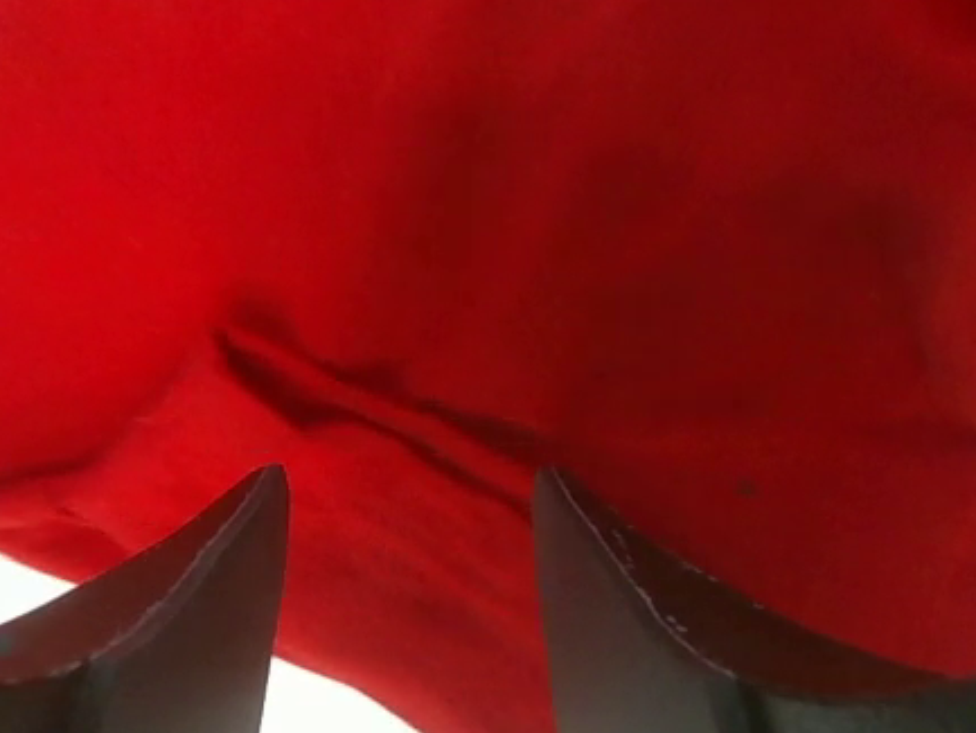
1. Where does the red sleeve at (686, 172) sit laterally compared with the fingertips? Tell me briefly.
Should be 4.3 centimetres right.
2. how far till the fingertips are even with the red sleeve at (686, 172)
Tell me briefly.
The red sleeve at (686, 172) is 2.7 centimetres ahead.
